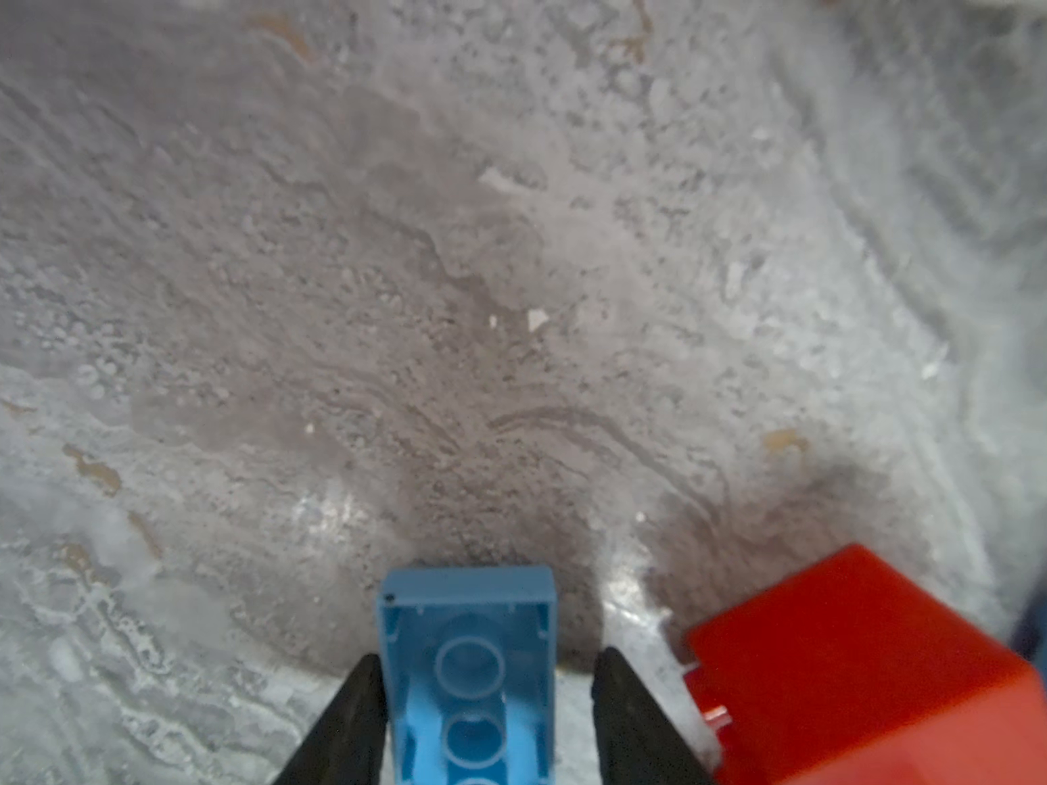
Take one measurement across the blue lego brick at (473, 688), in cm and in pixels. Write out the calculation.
Actual span ≈ 3.1 cm
Edge pixels: (385, 688), (554, 688)
Span in the image = 554 - 385 = 169 px
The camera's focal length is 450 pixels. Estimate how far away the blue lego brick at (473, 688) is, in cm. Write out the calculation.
Depth = focal length × actual span / span in the image = 450 × 3.1 / 169 = 8.3 cm
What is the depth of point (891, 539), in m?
0.088
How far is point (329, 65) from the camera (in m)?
0.068
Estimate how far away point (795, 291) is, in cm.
7.6
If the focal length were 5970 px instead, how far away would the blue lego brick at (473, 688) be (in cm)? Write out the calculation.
Depth = focal length × actual span / span in the image = 5970 × 3.1 / 169 = 109.5 cm
